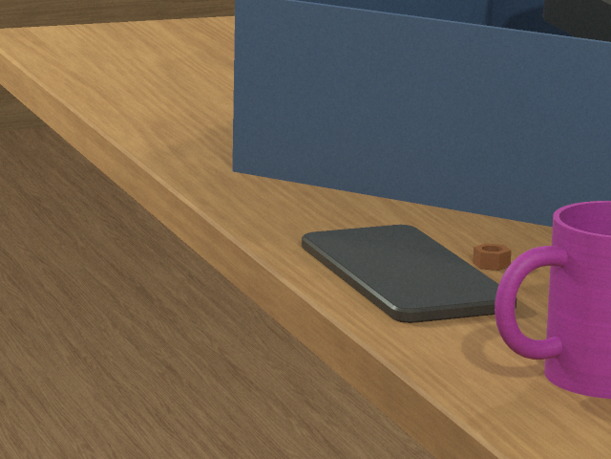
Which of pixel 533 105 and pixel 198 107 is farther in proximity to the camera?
pixel 198 107

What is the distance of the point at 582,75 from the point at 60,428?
1897mm

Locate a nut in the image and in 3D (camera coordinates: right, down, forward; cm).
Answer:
(492, 256), at (10.9, 1.6, 138.8)

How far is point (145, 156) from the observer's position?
63.74 inches

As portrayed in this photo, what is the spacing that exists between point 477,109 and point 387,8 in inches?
10.73

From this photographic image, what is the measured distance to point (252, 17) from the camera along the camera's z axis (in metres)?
1.550

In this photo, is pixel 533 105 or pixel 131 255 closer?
pixel 533 105

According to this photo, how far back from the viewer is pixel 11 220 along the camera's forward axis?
4189mm

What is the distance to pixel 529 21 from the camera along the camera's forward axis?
189.1 centimetres

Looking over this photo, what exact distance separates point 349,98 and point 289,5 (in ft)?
0.235

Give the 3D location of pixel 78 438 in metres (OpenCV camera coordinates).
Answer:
(-0.305, 0.281, 3.205)

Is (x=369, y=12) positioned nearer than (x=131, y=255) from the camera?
Yes

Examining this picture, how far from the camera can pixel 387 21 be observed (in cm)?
150.2

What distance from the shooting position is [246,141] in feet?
5.168

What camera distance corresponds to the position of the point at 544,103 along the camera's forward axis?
1.462 meters

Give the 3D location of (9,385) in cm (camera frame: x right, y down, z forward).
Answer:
(-42.2, 22.2, 339.2)

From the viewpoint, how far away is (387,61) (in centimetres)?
150.9

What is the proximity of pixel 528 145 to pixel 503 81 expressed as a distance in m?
0.042
